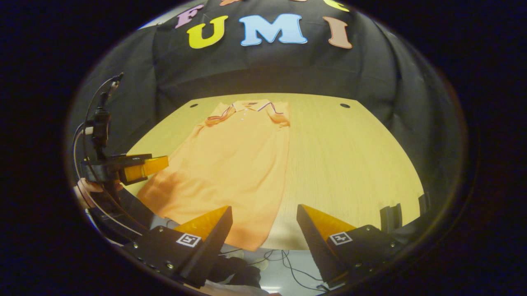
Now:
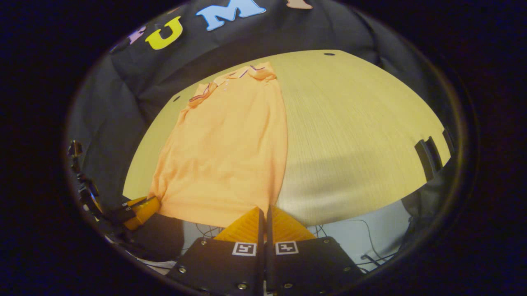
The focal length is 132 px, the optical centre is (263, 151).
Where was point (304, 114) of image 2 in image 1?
[301, 170]
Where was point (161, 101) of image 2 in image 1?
[178, 101]
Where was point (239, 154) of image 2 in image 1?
[239, 190]
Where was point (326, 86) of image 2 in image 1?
[328, 144]
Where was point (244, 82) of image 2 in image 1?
[261, 119]
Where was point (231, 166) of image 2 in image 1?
[231, 197]
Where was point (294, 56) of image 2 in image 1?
[313, 99]
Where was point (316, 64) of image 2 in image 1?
[329, 116]
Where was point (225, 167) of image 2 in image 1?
[226, 197]
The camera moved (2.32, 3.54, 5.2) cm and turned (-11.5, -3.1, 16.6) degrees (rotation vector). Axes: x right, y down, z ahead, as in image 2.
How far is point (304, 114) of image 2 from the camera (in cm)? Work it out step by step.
Same point in image 1: (301, 170)
Lens distortion: too large to triangulate
Depth ≈ 20.4 cm
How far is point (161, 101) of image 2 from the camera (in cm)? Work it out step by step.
Same point in image 1: (178, 101)
Lens distortion: too large to triangulate
Depth ≈ 70.8 cm
